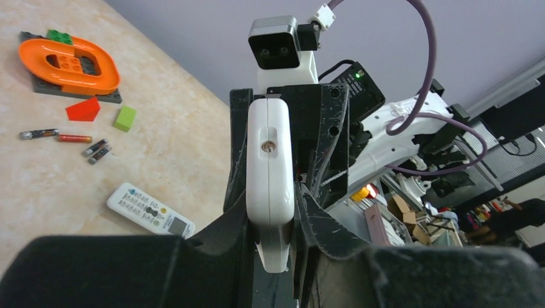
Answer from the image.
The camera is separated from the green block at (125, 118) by forty-nine centimetres.
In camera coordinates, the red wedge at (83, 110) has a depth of forty-four centimetres.
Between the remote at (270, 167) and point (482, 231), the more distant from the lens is point (482, 231).
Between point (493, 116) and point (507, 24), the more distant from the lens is point (493, 116).
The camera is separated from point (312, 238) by nine centimetres.
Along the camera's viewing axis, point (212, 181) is fifty-seven centimetres out.
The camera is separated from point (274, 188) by ten centimetres.
